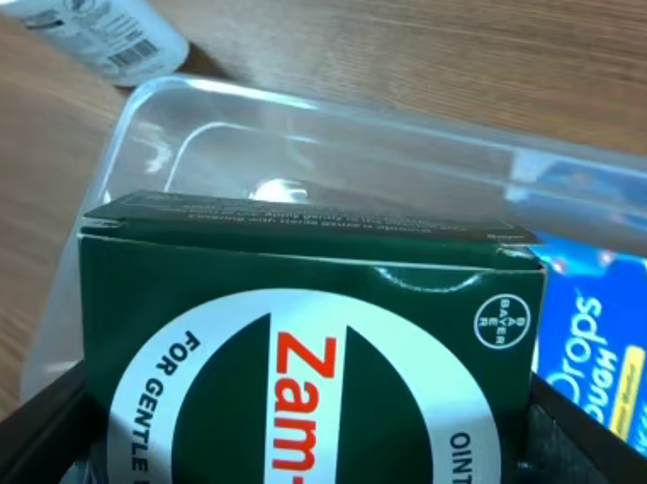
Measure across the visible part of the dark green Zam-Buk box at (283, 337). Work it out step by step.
True size ≈ 5.8 cm
Edge pixels: (85, 337), (534, 337)
Size in pixels = 534 − 85 = 449 px
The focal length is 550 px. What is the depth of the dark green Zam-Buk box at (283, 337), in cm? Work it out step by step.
Distance from the camera = focal length × true size / size in pixels = 550 × 5.8 / 449 = 7.1 cm
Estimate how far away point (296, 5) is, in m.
0.31
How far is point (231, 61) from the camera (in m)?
0.32
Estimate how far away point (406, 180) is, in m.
0.27
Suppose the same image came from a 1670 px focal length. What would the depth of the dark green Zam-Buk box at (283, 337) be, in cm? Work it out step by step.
Distance from the camera = focal length × true size / size in pixels = 1670 × 5.8 / 449 = 21.6 cm
